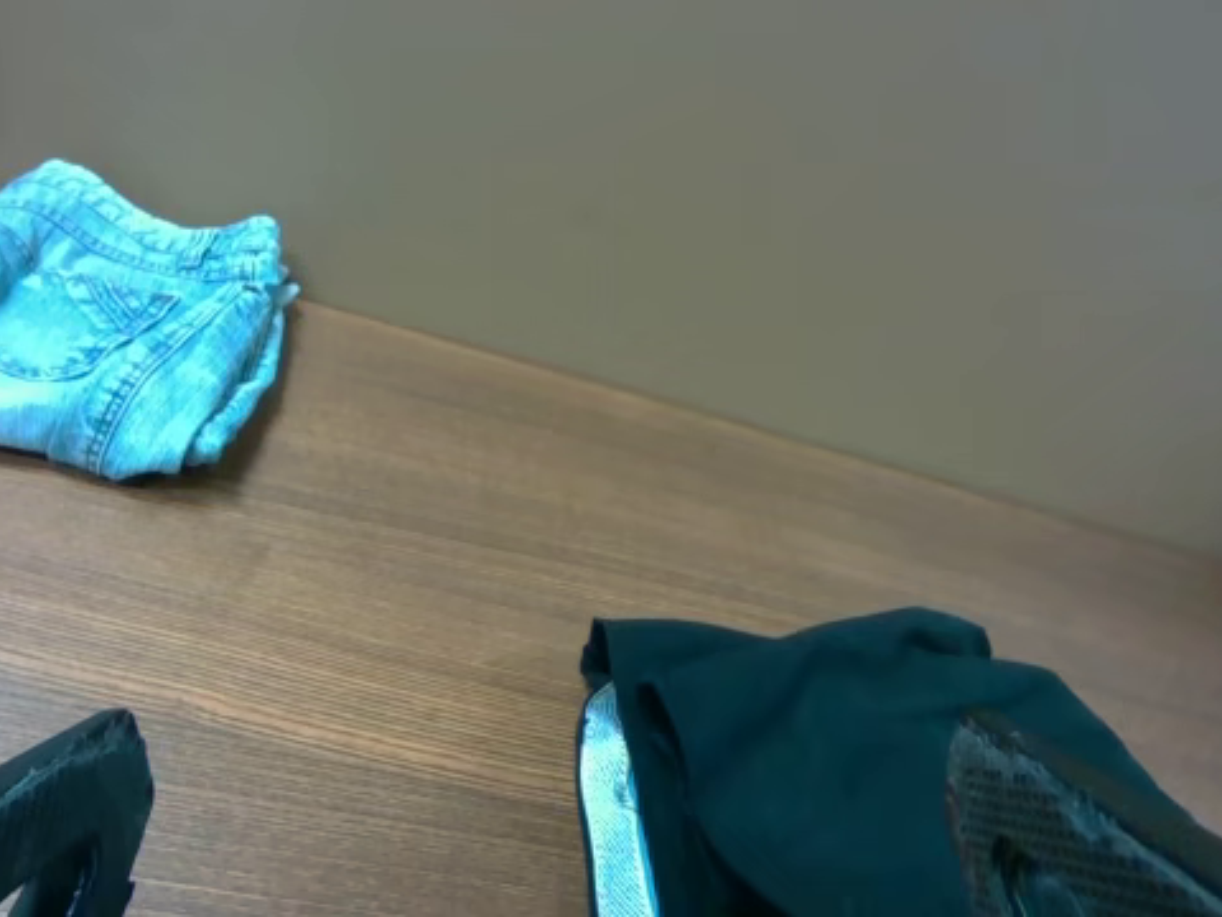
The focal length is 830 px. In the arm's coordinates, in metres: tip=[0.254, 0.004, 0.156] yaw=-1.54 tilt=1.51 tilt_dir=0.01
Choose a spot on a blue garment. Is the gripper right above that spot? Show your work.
Blue garment: pixel (57, 327)
Where the gripper would land: below the image
Error right in the image ≈ -0.221 m
Error up in the image ≈ 0.332 m
Image right, in the arm's axes = (cos(yaw), sin(yaw)) = (cos(-1.54), sin(-1.54)) = (0.031, -1.000)
Image up, in the arm's axes = (-sin(yaw), cos(yaw)) = (1.000, 0.031)
Move = error right × image right + error up × image up = -0.221 × (0.031, -1.000) + 0.332 × (1.000, 0.031) = (0.325, 0.231) m
Target = tip + move = (0.254, 0.004) + (0.325, 0.231) = (0.579, 0.235) m
Distance to move = √(0.325² + 0.231²) = 0.399 m
Lined up (within 0.02 m)? 0.399 ≥ 0.02, so no
